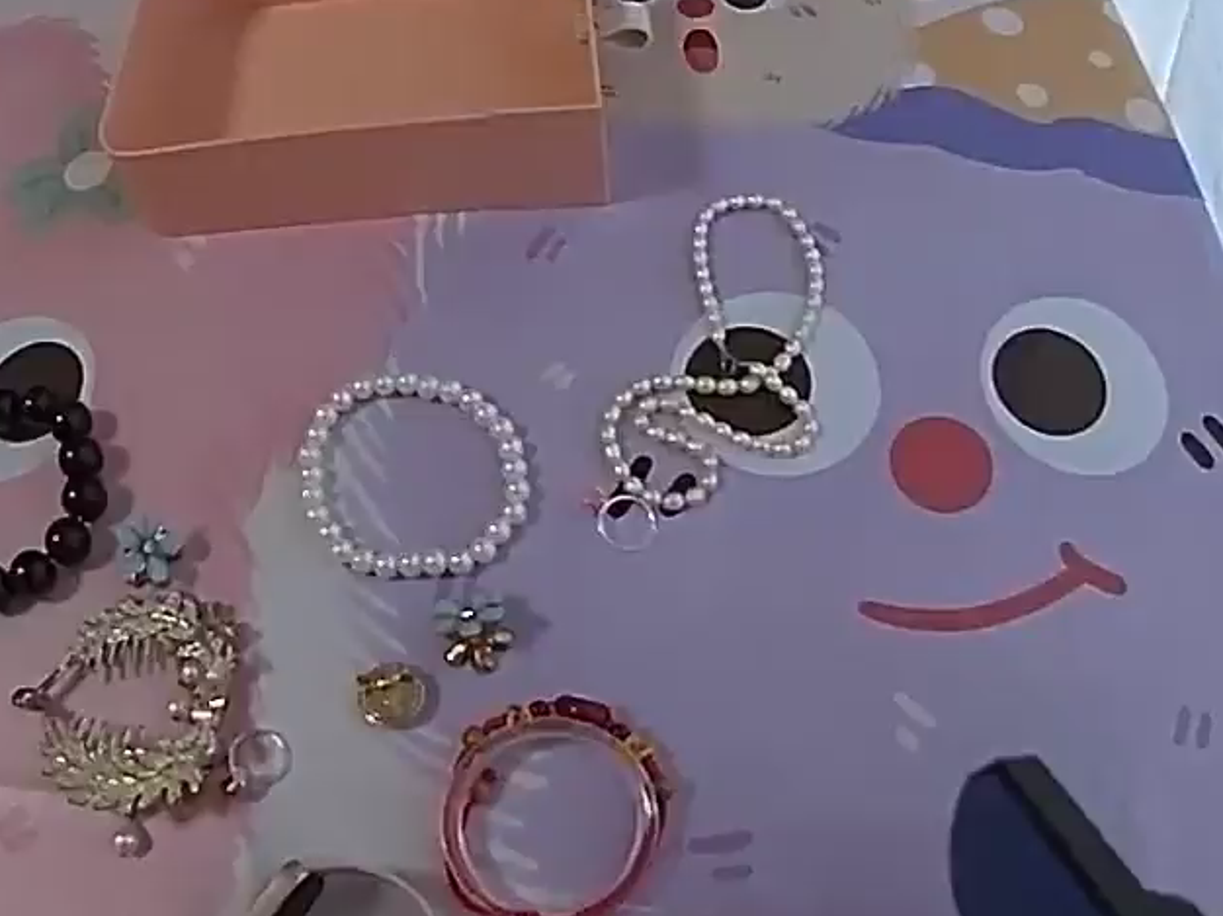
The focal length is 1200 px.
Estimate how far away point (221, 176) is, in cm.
40.6
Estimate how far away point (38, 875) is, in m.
0.321
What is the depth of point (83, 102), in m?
0.483
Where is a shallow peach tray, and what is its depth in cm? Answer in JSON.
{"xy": [387, 59], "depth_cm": 46.5}
